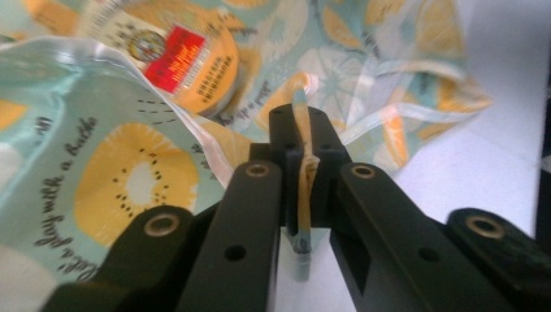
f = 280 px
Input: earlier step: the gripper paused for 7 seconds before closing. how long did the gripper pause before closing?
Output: 7 seconds
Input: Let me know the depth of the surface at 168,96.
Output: Approximately 135 mm.
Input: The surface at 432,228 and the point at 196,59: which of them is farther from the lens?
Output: The point at 196,59.
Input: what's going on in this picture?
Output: a black two-fingered gripper is pinching the edge of a thin plastic bag with a yellow fruit print, above a pale surface.
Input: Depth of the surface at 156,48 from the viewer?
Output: Approximately 140 mm.
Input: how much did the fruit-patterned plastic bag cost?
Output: i can't tell its price from the photo.
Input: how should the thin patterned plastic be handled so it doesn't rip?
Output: grip it gently, don't yank
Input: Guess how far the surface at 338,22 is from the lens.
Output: Approximately 193 mm.
